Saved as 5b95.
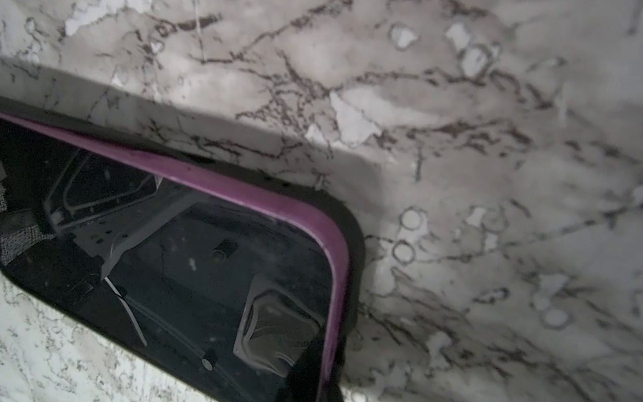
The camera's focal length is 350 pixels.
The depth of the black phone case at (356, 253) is 8.3 cm.
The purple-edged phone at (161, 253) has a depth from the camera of 10.7 cm.
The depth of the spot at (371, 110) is 7.6 cm.
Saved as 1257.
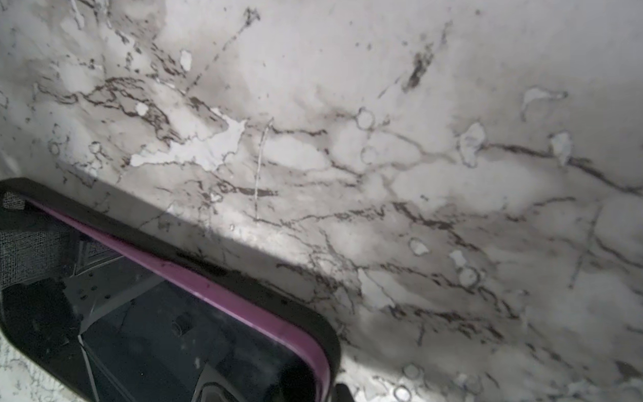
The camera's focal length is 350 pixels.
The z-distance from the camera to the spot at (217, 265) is 11.7 cm.
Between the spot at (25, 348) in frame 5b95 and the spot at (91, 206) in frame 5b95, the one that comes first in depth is the spot at (91, 206) in frame 5b95.
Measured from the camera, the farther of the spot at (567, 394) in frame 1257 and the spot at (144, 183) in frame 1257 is the spot at (144, 183) in frame 1257.
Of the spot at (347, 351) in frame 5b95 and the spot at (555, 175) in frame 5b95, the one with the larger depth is the spot at (347, 351) in frame 5b95.
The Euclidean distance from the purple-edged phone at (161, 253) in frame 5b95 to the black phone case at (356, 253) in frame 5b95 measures 6.4 cm.
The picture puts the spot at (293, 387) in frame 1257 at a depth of 9.5 cm.
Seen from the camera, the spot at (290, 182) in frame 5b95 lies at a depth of 8.8 cm.
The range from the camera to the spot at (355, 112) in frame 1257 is 9.3 cm.
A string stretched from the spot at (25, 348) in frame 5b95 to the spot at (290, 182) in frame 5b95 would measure 19.6 cm.
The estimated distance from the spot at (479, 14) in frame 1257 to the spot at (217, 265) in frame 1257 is 10.1 cm.
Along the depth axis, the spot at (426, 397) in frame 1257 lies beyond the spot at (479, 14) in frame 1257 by 2.1 cm.
